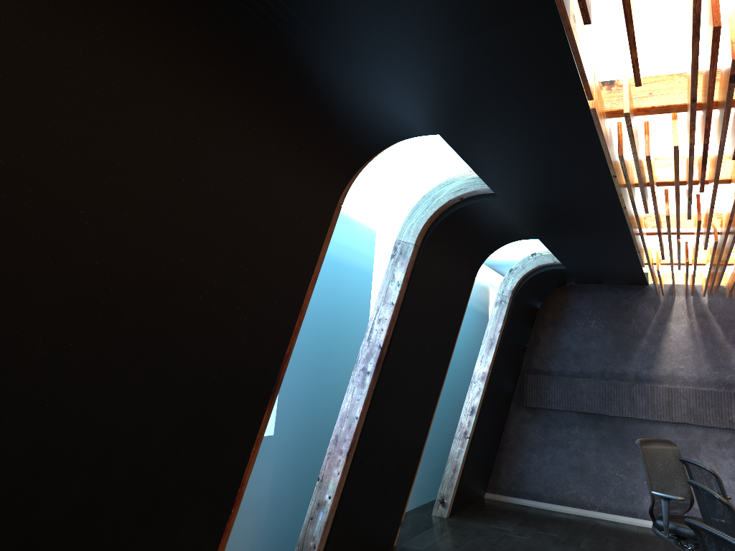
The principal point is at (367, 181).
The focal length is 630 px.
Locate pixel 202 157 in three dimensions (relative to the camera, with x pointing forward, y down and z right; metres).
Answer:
(2.85, -0.11, -0.75)

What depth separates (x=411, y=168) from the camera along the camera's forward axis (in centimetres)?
617

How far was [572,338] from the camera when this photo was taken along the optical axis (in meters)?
9.03

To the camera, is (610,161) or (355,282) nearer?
(610,161)

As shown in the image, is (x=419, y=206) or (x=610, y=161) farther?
(x=419, y=206)

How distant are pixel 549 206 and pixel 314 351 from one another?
2.54 m

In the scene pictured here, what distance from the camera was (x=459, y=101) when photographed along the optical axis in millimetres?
3271

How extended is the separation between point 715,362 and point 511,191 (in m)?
5.37

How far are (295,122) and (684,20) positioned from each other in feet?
6.93

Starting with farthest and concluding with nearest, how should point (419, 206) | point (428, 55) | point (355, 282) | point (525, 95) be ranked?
point (355, 282) → point (419, 206) → point (525, 95) → point (428, 55)

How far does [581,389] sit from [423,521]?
2989 mm

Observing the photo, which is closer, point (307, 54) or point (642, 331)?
point (307, 54)

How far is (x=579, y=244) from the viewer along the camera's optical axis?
640cm

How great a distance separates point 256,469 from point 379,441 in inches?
40.1

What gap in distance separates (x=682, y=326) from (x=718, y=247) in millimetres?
3089

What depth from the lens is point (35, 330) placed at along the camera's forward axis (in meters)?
2.32

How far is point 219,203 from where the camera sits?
301 cm

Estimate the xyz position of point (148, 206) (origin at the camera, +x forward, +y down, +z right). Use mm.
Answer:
(2650, 106, -920)

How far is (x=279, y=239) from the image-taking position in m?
3.48

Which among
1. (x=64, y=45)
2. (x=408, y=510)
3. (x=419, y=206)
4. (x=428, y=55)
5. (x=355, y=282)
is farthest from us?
(x=408, y=510)

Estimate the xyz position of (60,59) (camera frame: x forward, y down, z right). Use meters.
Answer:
(2.18, -0.42, -1.06)

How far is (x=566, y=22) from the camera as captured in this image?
225cm

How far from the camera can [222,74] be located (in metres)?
2.75
